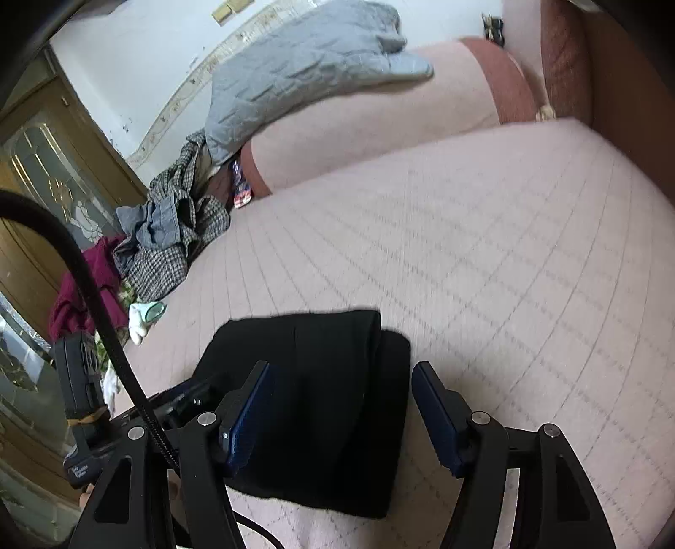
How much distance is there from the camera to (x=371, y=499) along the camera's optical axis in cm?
11.6

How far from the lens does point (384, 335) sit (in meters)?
0.185

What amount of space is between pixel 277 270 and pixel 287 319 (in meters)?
0.167

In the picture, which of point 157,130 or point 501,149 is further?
point 157,130

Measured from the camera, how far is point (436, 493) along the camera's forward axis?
111mm

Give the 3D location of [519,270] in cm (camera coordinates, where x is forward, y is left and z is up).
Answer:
(17.7, -15.1, 2.4)

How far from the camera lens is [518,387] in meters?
0.127

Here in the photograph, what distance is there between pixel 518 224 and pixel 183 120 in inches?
51.19

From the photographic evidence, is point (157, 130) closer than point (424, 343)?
No

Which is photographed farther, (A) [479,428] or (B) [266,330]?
(B) [266,330]

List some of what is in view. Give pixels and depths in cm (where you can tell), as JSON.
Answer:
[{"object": "wooden door", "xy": [50, 178]}, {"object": "pants", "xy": [329, 380], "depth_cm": 16.2}]

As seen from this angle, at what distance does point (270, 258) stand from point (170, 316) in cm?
27.7

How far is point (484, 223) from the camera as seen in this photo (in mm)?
230

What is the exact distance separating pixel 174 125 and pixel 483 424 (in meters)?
1.412

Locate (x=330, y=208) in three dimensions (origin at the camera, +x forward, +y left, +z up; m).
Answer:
(0.416, 0.013, 0.151)

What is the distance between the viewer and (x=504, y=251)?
0.641ft

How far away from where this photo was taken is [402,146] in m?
0.488

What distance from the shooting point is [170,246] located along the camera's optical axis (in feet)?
1.881
